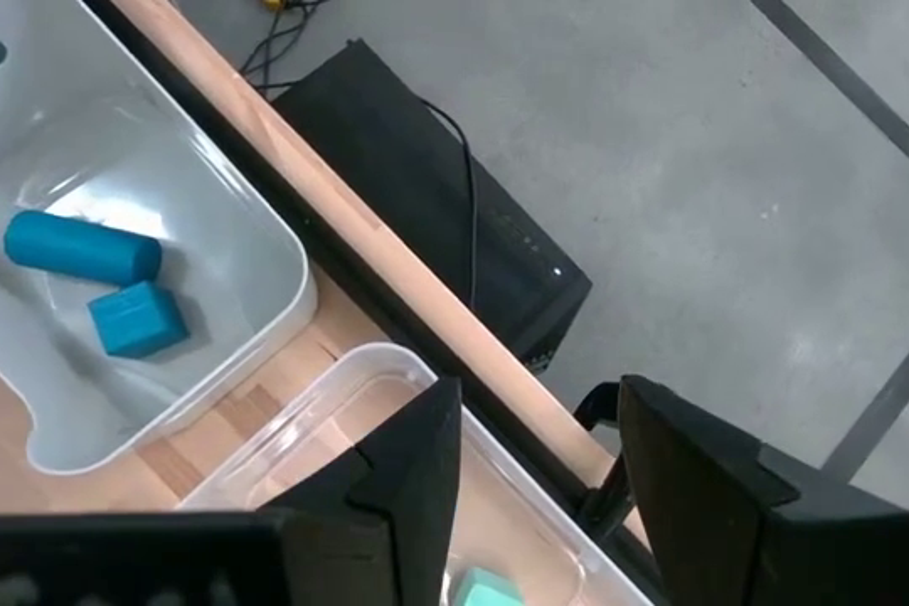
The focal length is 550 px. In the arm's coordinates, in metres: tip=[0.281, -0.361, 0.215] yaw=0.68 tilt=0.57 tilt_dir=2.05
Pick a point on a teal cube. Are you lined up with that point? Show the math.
Teal cube: pixel (138, 320)
Where the gripper would land: (466, 411)
Gap right in the picture ≈ -0.172 m
Gap up in the picture ≈ 0.044 m
Picture right, in the arm's axes = (cos(yaw), sin(yaw)) = (cos(0.68), sin(0.68)) = (0.778, 0.629)
Picture up, in the arm's axes = (-sin(yaw), cos(yaw)) = (-0.629, 0.778)
Move = gap right · picture right + gap up · picture up = -0.172 · (0.778, 0.629) + 0.044 · (-0.629, 0.778) = (-0.161, -0.074) m
Goal = tip + move = (0.281, -0.361) + (-0.161, -0.074) = (0.120, -0.435) m
Distance to move = √((-0.161)² + (-0.074)²) = 0.177 m
Lined up (within 0.02 m)? 0.177 ≥ 0.02, so no
